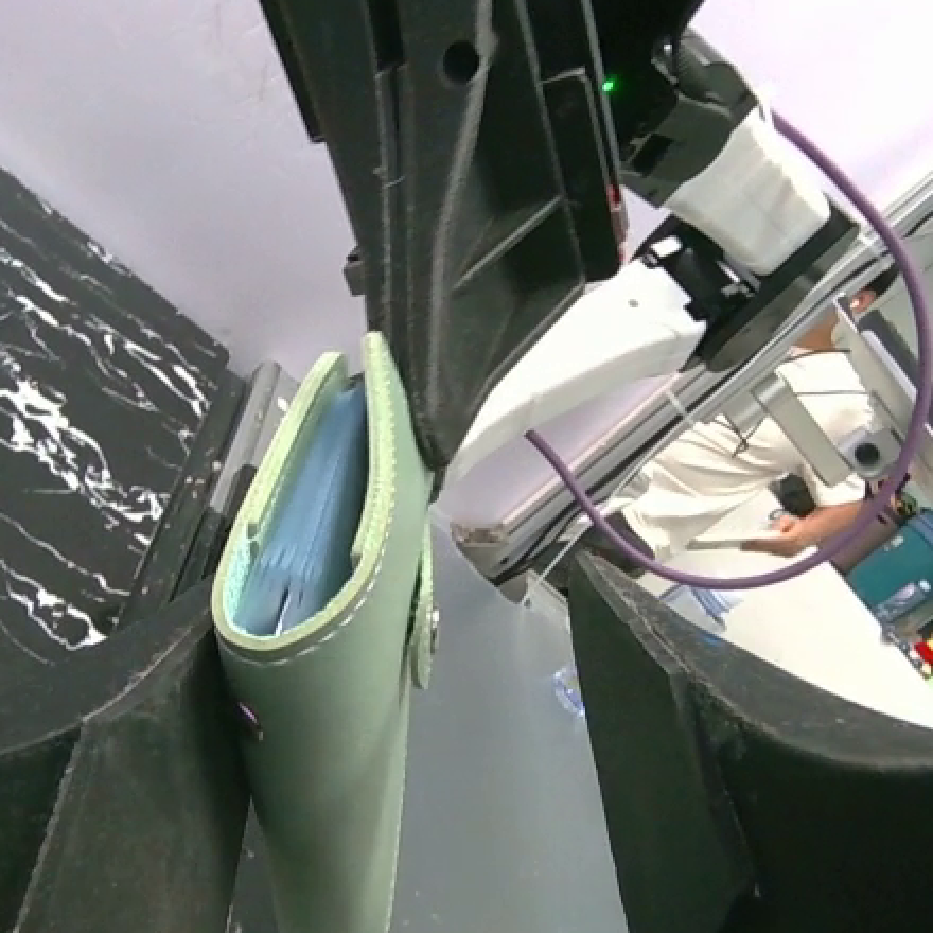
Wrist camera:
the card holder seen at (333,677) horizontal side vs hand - left
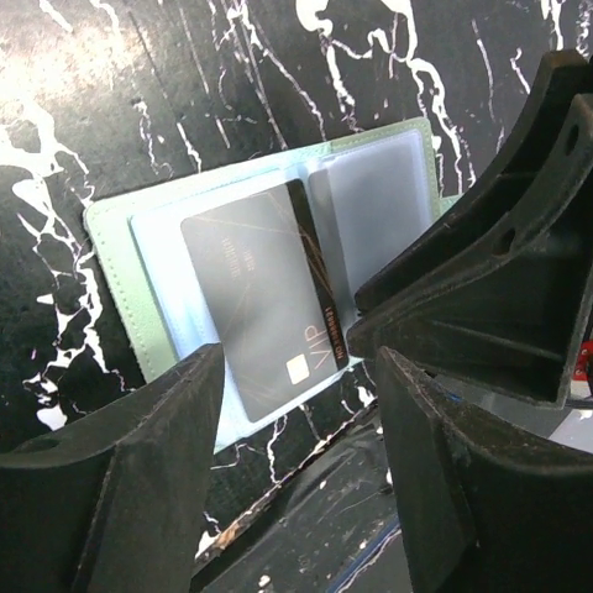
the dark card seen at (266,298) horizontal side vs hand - left
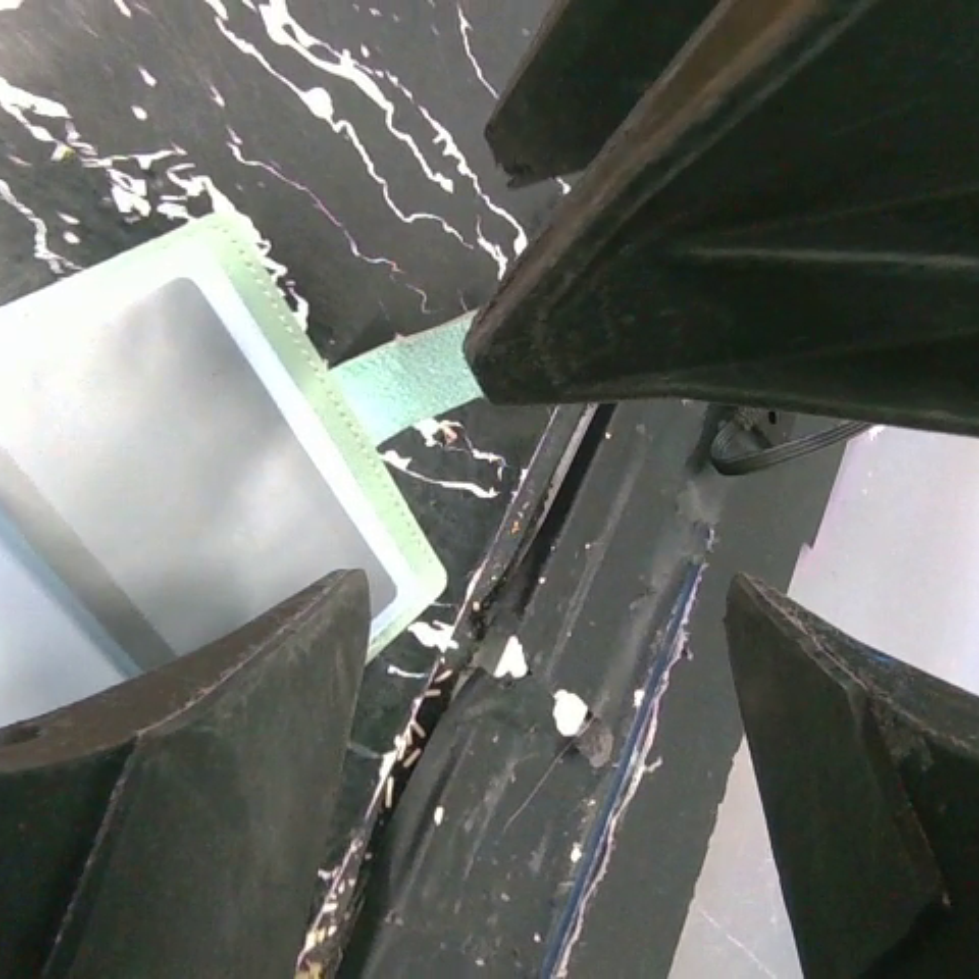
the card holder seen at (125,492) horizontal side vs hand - left
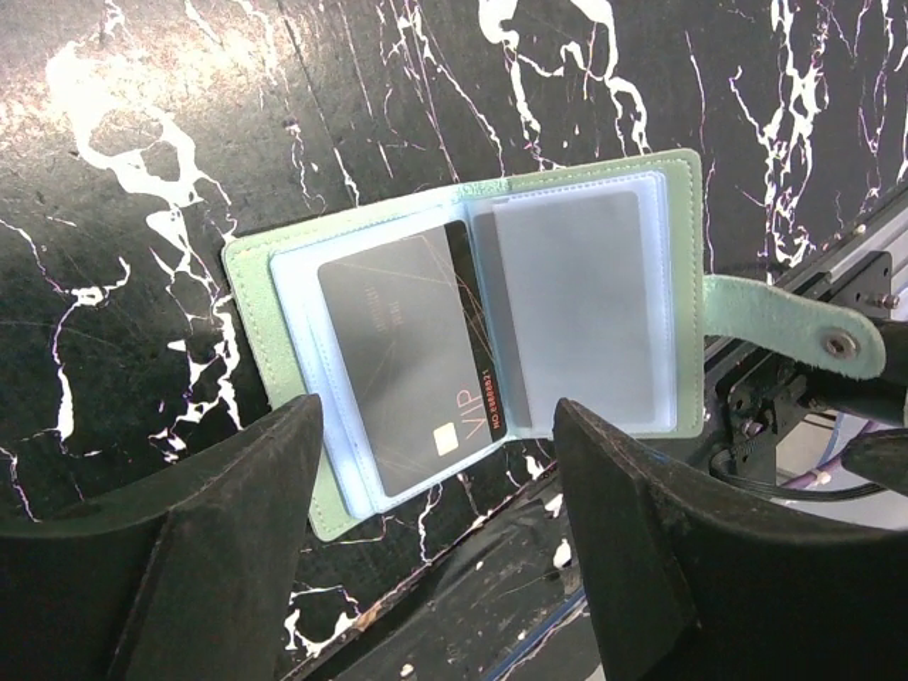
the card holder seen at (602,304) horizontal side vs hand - right
